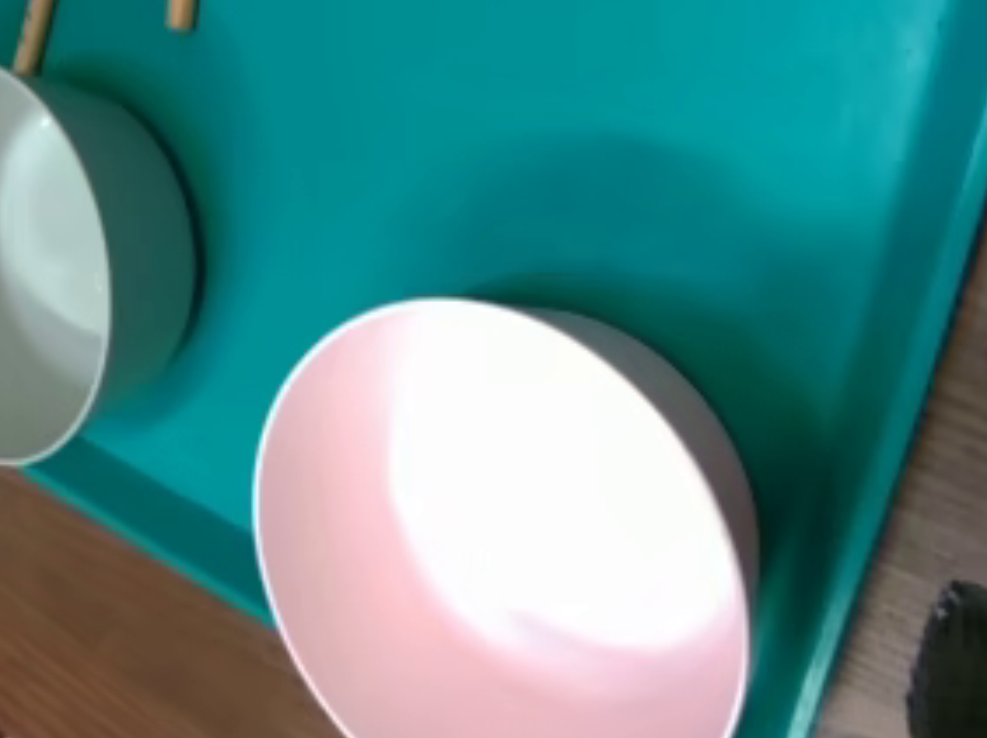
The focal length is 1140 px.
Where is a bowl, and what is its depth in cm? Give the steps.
Location: (29, 243)
Edges: (28, 82), (28, 463)
Size in pixels = 463 - 82 = 381 px
Actual size ≈ 11.7 cm
Depth = focal length · actual size / size in pixels = 1140 · 11.7 / 381 = 35.0 cm
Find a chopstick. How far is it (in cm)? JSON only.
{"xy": [36, 8], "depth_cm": 36.5}
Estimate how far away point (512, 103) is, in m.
0.275
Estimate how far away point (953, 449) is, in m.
0.229
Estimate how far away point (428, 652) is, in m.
0.281
